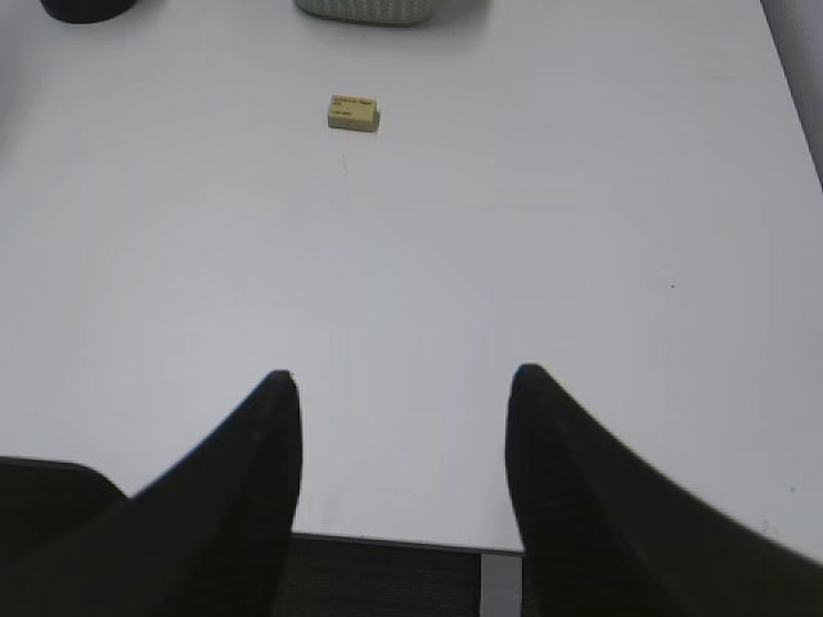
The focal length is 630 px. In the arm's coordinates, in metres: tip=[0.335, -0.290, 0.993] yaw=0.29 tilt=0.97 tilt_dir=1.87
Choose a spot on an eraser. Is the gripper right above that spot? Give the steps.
Eraser: at (350, 112)
Where the gripper would land: (407, 567)
Error right in the picture ≈ -0.037 m
Error up in the picture ≈ 0.285 m
Picture right, in the arm's axes = (cos(yaw), sin(yaw)) = (cos(0.29), sin(0.29)) = (0.958, 0.286)
Picture up, in the arm's axes = (-sin(yaw), cos(yaw)) = (-0.286, 0.958)
Move = error right × picture right + error up × picture up = -0.037 × (0.958, 0.286) + 0.285 × (-0.286, 0.958) = (-0.117, 0.262) m
New position = tip + move = (0.335, -0.290) + (-0.117, 0.262) = (0.218, -0.028) m
Distance to move = √((-0.117)² + 0.262²) = 0.287 m
Lined up (within 0.02 m)? 0.287 ≥ 0.02, so no
